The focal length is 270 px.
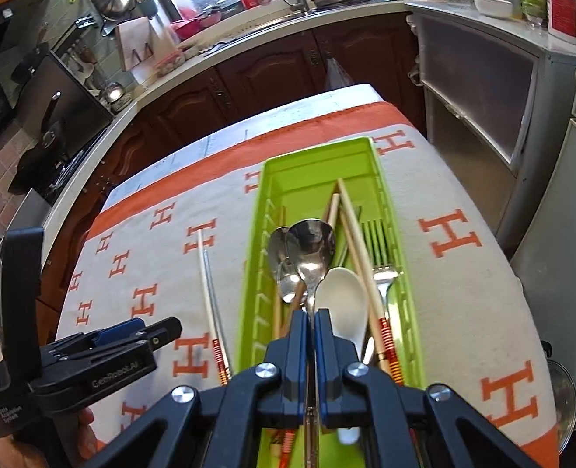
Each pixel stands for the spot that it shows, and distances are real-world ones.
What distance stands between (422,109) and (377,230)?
1004 mm

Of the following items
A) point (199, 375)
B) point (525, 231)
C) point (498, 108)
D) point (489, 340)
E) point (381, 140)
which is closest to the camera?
point (489, 340)

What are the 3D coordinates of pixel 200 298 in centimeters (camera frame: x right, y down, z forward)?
(-9.1, 6.6, 26.1)

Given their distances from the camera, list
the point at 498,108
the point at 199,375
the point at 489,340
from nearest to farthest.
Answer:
1. the point at 489,340
2. the point at 199,375
3. the point at 498,108

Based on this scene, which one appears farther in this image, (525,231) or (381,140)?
(525,231)

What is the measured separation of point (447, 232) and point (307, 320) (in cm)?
16.5

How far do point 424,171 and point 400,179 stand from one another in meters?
0.03

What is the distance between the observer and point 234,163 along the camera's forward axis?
39.2 cm

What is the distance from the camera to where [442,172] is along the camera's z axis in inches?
9.68

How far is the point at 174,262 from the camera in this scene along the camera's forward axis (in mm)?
310

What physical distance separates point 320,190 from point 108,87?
3.927 ft

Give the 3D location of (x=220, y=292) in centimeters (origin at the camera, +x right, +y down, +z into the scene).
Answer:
(-6.8, 5.7, 25.6)

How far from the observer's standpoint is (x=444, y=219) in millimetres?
213

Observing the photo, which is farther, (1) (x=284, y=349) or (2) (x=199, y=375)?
(2) (x=199, y=375)

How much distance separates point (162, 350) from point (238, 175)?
247 mm

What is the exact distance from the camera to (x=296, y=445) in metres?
0.15

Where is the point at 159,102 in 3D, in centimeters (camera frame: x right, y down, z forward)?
(-50.7, -51.6, 86.9)

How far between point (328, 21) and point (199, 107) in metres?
0.57

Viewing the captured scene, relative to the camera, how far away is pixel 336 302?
18.0 cm

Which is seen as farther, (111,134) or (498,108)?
(111,134)

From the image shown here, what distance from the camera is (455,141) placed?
763mm

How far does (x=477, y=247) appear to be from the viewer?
18.5cm

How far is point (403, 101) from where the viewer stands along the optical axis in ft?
3.00
